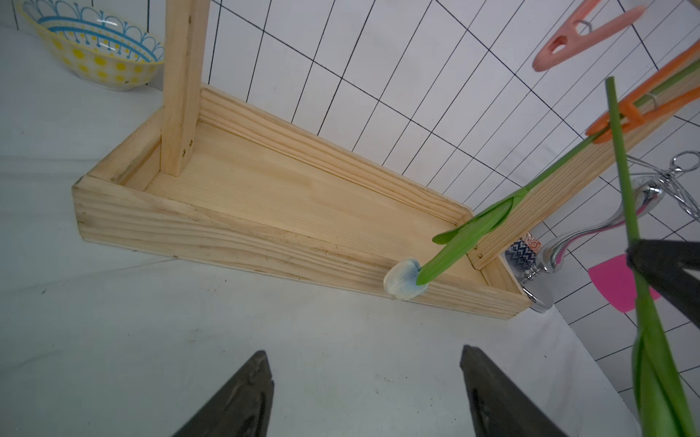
Would you say the point at (77, 251) sits under 100 millimeters away from the camera?
no

Distance of the white-bluish flower located at (403, 283) from the lens, in mm? No need to be exact.
approx. 248 millimeters

Work out which of the point at (106, 203) and the point at (510, 297) is closer to the camera.
the point at (106, 203)

how far between the white-bluish flower located at (403, 283) and the point at (510, 297)
Measure in mm. No need to be exact.
approx. 236 millimeters

Please report the distance between the lens and the point at (584, 242). Measure in mm. No need to be exact.
approx. 610 millimeters

Work out which of the point at (141, 63) and the point at (494, 16) is closer to the camera.
the point at (141, 63)

Tell me how far it is between the point at (584, 242) and the point at (376, 403). Measure in mm. No need to be exact.
approx. 673 millimeters

